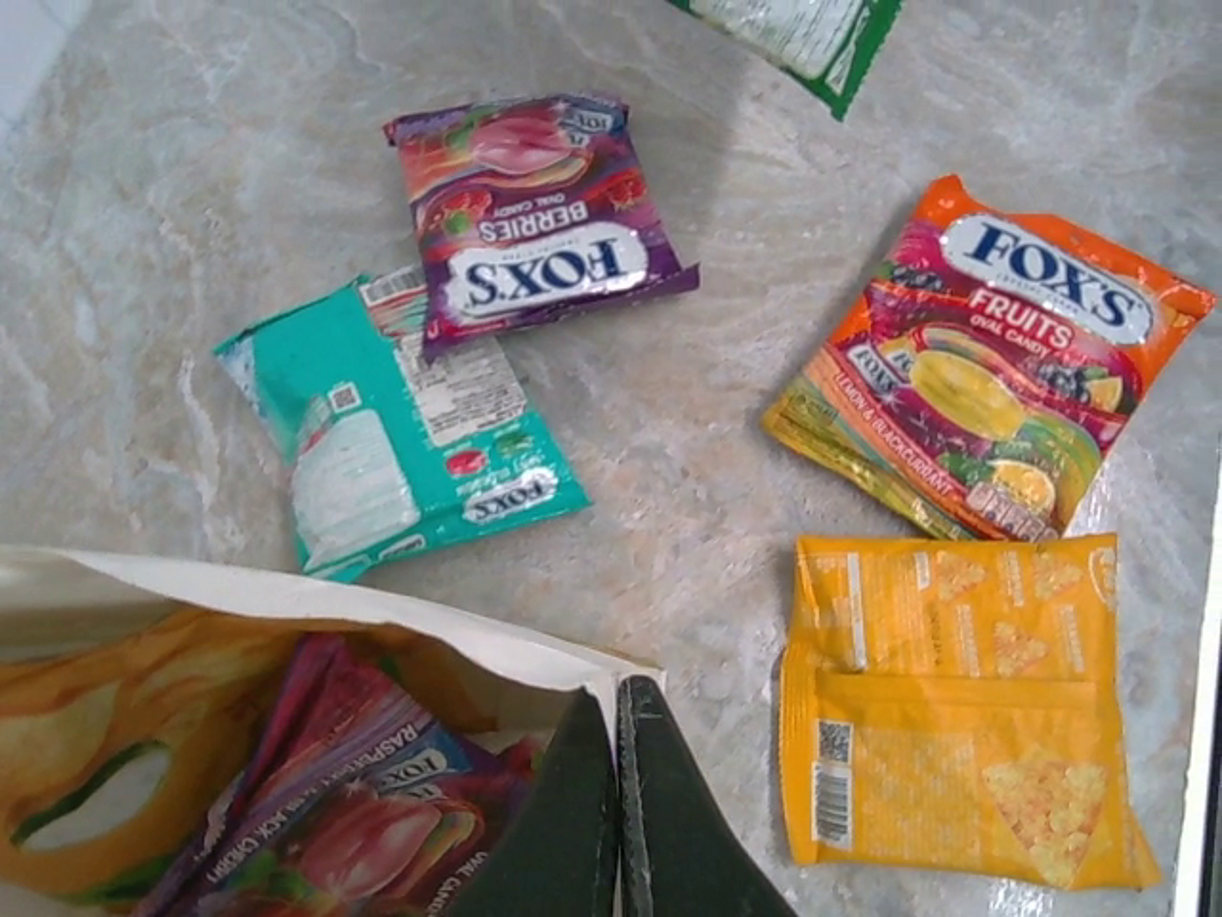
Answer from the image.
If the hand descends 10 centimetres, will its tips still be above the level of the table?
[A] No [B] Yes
B
